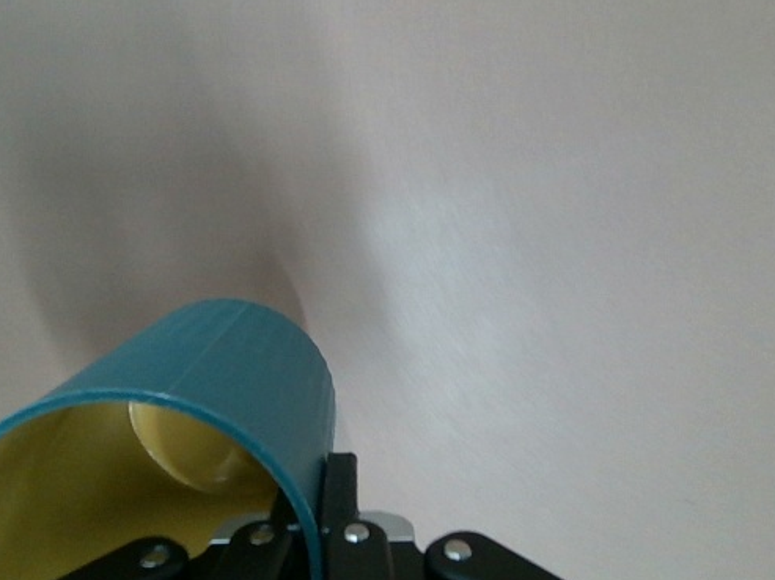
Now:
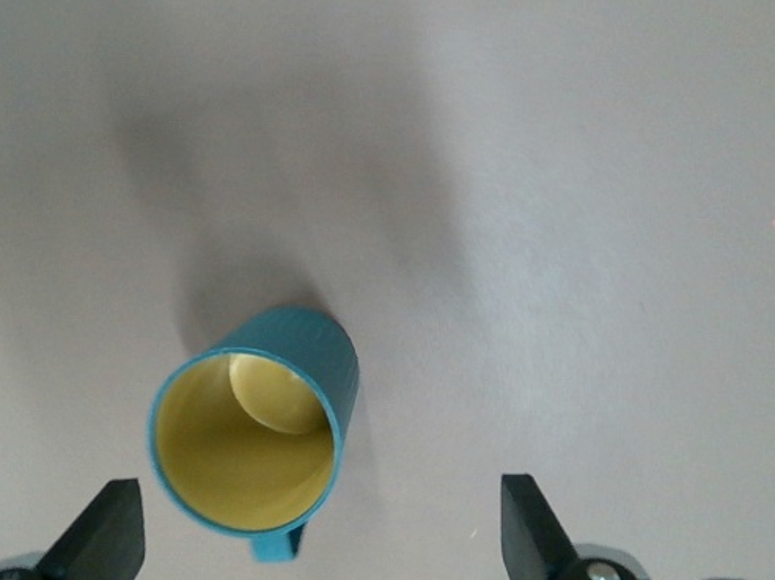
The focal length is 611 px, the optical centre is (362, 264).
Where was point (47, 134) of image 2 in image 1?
out of view
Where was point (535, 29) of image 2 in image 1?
[549, 195]
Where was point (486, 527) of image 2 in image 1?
out of view
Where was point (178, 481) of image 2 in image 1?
moved
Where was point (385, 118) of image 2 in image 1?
[373, 309]
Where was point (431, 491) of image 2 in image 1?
out of view
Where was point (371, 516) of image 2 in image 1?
out of view
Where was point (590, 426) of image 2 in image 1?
out of view
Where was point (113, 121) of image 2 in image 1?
[6, 328]
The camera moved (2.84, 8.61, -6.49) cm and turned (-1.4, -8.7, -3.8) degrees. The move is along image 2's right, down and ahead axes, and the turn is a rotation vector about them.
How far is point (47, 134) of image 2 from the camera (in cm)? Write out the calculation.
Match in image 1: out of view, so can't triangulate
Estimated depth ~ 32.4 cm
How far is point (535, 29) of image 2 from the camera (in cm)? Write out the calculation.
Match in image 1: (549, 195)
Lens distortion: small
Without the rotation = (549, 195) rotated by (1.4, 8.7, 3.8) degrees = (662, 192)
Parallax in y = 192 - 29 = 163 px
Pixels from centre = 192 - 264 = -72 px
Depth = (focal length * move down - pixels from centre * move ahead) / parallax = (611 * 8.61 - (-72) * (-6.49)) / 163 = (5260.71 - 467.28) / 163 = 4793.43 / 163 = 29.4 cm
